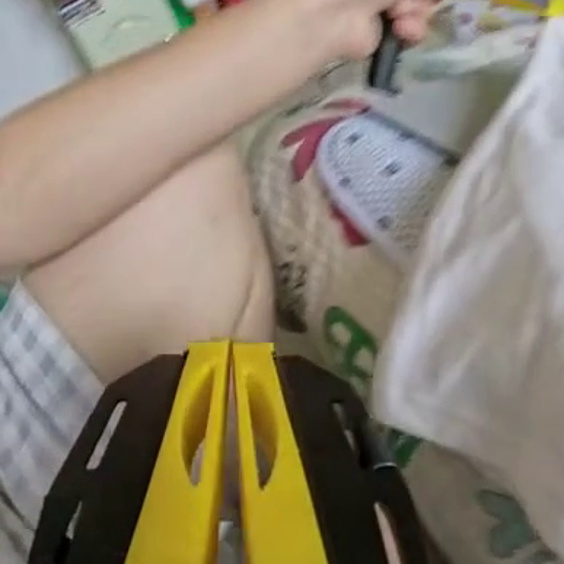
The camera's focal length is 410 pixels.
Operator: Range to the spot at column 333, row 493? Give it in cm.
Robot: 7.0 centimetres
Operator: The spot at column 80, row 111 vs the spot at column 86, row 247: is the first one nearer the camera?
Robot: yes
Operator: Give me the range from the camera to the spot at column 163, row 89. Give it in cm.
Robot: 25.8 centimetres
